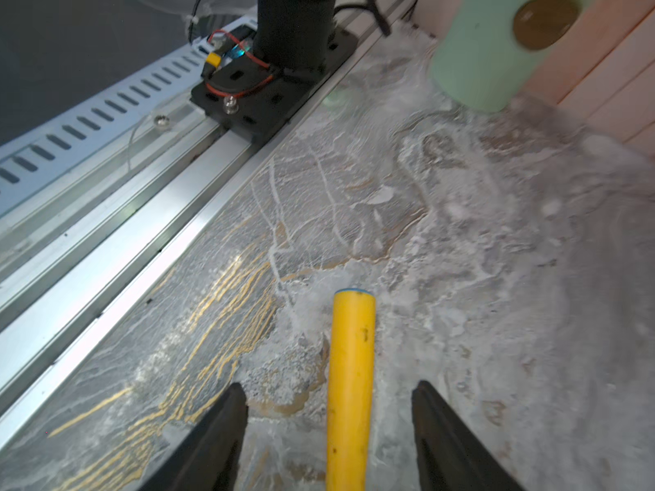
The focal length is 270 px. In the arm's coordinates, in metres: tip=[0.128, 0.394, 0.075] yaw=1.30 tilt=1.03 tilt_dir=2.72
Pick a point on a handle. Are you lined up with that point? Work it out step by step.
Handle: pixel (351, 361)
Going straight down, the gripper lands at: (303, 406)
Gap right in the picture ≈ 0.020 m
Gap up in the picture ≈ 0.018 m
Picture right, in the arm's axes = (cos(yaw), sin(yaw)) = (cos(1.30), sin(1.30)) = (0.267, 0.964)
Picture up, in the arm's axes = (-sin(yaw), cos(yaw)) = (-0.964, 0.267)
Move = gap right · picture right + gap up · picture up = 0.020 · (0.267, 0.964) + 0.018 · (-0.964, 0.267) = (-0.012, 0.024) m
Goal = tip + move = (0.128, 0.394) + (-0.012, 0.024) = (0.116, 0.418) m
Length of the move = √((-0.012)² + 0.024²) = 0.027 m
Lined up (within 0.02 m)? 0.027 ≥ 0.02, so no
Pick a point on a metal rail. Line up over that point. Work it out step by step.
Metal rail: pixel (125, 237)
Going straight down, the gripper lands at: (303, 406)
Gap right in the picture ≈ -0.114 m
Gap up in the picture ≈ 0.081 m
Picture right, in the arm's axes = (cos(yaw), sin(yaw)) = (cos(1.30), sin(1.30)) = (0.267, 0.964)
Picture up, in the arm's axes = (-sin(yaw), cos(yaw)) = (-0.964, 0.267)
Move = gap right · picture right + gap up · picture up = -0.114 · (0.267, 0.964) + 0.081 · (-0.964, 0.267) = (-0.109, -0.088) m
Goal = tip + move = (0.128, 0.394) + (-0.109, -0.088) = (0.019, 0.306) m
Length of the move = √((-0.109)² + (-0.088)²) = 0.140 m
Lined up before moving (within 0.02 m)? 0.140 ≥ 0.02, so no
